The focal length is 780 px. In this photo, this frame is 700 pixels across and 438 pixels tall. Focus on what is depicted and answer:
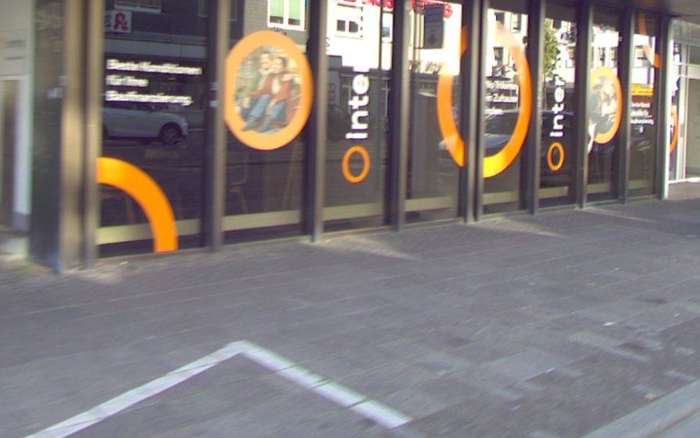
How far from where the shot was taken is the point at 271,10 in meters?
10.3

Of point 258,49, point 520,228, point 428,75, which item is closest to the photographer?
point 258,49

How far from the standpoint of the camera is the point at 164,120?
26.8 ft

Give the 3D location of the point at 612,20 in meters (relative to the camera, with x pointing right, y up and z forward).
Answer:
(3.95, 2.88, 11.69)

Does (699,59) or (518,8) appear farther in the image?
(699,59)

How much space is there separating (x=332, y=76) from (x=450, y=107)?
4.93 ft

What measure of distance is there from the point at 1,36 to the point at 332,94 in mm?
3927

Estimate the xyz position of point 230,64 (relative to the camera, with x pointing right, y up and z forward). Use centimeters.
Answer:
(-113, 139, 715)

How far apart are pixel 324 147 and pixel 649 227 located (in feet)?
14.5

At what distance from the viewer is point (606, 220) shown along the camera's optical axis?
10282mm

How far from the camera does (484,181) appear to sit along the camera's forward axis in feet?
32.1

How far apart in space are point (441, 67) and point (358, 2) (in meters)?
1.26

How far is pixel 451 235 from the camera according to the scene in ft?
28.3

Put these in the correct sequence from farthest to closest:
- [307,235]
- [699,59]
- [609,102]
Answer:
[699,59] > [609,102] > [307,235]

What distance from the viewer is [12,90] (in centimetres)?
687

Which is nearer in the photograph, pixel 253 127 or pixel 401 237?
pixel 253 127

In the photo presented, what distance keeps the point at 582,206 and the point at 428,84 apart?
118 inches

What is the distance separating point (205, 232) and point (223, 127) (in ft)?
3.29

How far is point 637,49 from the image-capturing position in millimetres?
13323

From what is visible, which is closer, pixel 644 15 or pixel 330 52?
pixel 330 52

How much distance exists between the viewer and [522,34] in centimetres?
1065

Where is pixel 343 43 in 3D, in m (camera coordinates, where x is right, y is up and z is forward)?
(-0.08, 2.06, 9.31)

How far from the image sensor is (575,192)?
460 inches
